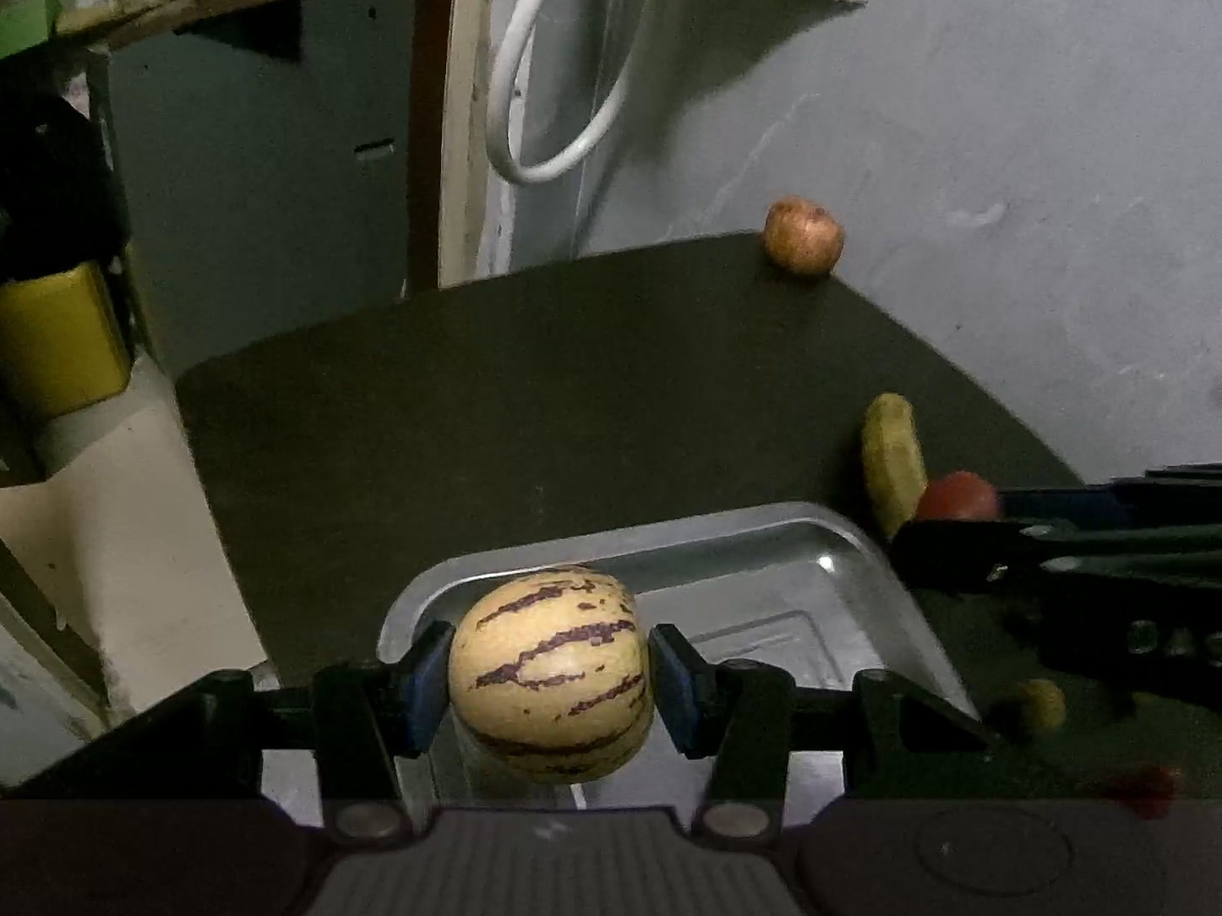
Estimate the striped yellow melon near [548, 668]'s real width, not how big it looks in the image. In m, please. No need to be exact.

0.04 metres.

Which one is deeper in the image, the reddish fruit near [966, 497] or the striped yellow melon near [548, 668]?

The reddish fruit.

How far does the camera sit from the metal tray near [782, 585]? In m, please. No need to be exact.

0.25 metres.

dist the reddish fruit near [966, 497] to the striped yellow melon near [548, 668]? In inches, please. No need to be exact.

5 inches.

